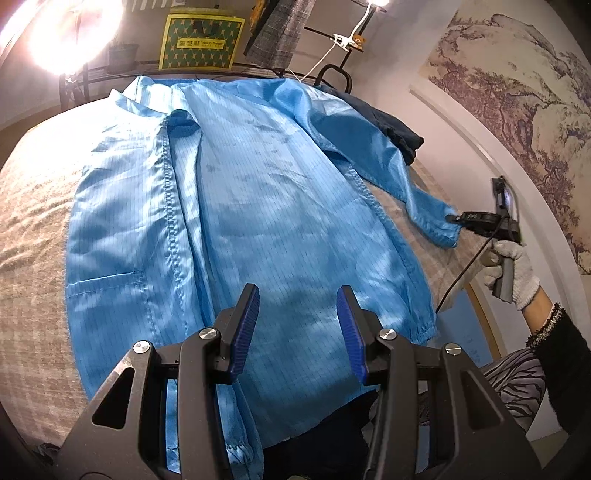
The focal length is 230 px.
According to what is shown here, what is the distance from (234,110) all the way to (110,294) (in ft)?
1.283

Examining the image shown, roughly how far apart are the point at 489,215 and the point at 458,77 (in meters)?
1.051

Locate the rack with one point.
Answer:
(92, 70)

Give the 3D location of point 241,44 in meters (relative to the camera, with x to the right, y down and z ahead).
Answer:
(-0.235, -0.818, 0.701)

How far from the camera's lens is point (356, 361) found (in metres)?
0.076

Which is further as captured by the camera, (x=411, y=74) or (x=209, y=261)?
(x=411, y=74)

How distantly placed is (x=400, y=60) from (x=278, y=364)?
165.5 cm

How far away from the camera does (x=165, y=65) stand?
61.9cm

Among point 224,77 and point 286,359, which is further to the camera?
point 224,77

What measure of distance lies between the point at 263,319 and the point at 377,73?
1.687 m

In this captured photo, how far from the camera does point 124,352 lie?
13.7 centimetres

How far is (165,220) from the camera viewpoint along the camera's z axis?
22.2 cm

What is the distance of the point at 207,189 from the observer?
0.878 feet

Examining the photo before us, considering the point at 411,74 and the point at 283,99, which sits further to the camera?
the point at 411,74

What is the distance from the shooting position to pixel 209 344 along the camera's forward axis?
0.072 meters

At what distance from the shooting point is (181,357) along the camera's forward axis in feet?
0.207

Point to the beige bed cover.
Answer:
(33,236)

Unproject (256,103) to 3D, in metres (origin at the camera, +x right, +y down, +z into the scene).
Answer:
(-0.088, -0.298, 0.447)

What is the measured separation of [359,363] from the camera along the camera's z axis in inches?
2.81
